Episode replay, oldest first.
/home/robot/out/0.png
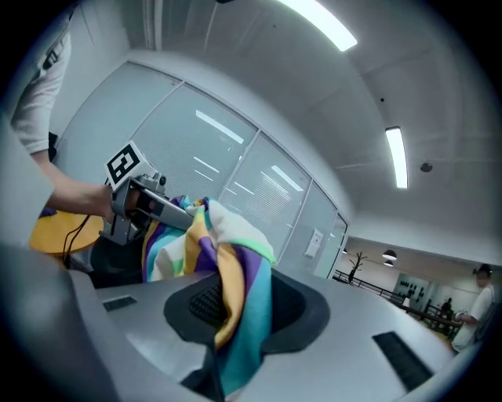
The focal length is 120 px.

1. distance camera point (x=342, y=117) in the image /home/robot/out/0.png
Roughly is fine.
It's about 1.5 meters away.
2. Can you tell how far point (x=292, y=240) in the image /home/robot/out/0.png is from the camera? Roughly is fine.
Its depth is about 1.6 meters.
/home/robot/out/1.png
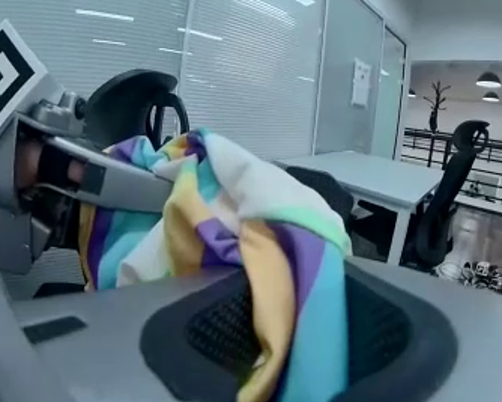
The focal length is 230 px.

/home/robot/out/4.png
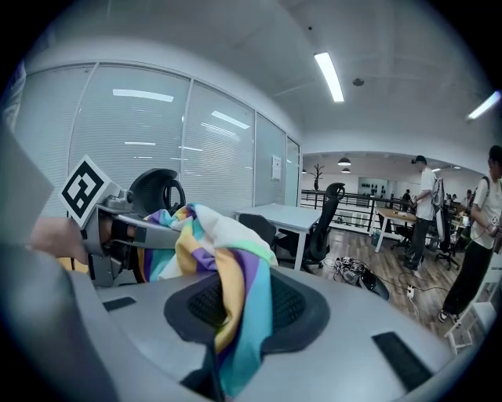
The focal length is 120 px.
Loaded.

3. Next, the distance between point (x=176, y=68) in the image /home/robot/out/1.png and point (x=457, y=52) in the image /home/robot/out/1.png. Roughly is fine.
Close to 3.5 meters.
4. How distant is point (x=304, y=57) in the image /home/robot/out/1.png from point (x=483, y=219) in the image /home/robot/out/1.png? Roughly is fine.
Just about 2.9 meters.
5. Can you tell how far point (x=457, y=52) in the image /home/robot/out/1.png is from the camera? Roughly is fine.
1.8 meters, roughly.
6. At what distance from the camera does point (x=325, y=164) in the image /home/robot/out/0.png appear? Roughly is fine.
The camera is 1.9 meters from point (x=325, y=164) in the image /home/robot/out/0.png.
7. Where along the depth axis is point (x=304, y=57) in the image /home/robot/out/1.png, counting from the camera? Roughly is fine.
Depth: 1.4 meters.
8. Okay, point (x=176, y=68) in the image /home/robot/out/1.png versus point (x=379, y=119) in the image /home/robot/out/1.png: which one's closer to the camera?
It's point (x=176, y=68) in the image /home/robot/out/1.png.
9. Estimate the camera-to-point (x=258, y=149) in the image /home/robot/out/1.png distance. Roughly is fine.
The camera is 1.5 meters from point (x=258, y=149) in the image /home/robot/out/1.png.
